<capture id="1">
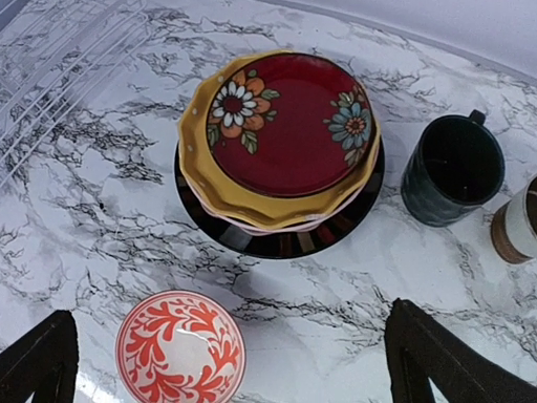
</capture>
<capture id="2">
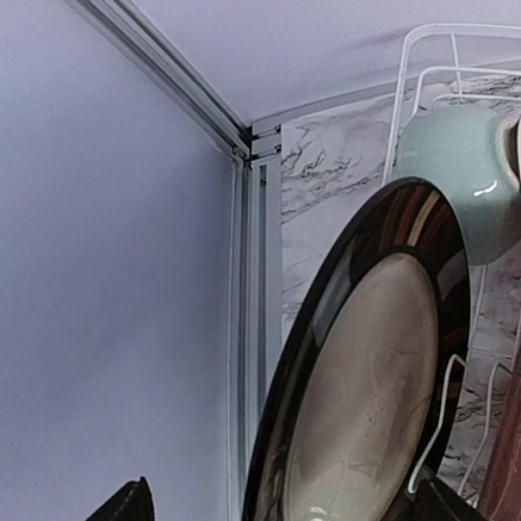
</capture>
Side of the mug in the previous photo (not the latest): right.
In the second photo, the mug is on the right.
